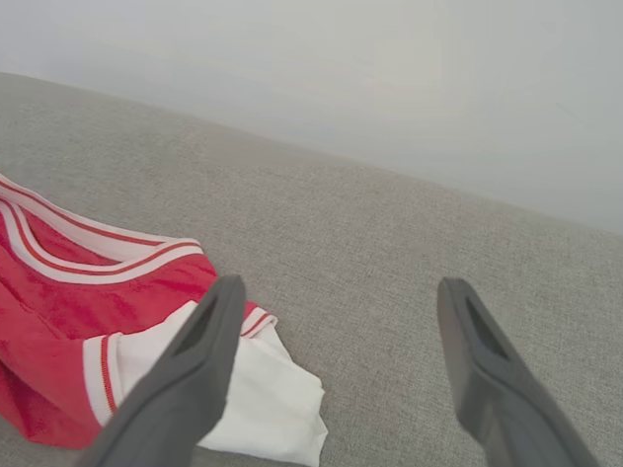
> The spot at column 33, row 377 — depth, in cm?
25.5 centimeters
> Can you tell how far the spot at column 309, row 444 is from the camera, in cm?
25.4 centimeters
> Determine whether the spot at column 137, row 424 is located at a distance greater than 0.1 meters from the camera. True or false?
False
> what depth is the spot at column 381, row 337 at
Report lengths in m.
0.304 meters
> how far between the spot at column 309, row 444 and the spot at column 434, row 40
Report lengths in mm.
392 millimeters
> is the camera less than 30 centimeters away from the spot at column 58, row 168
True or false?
False
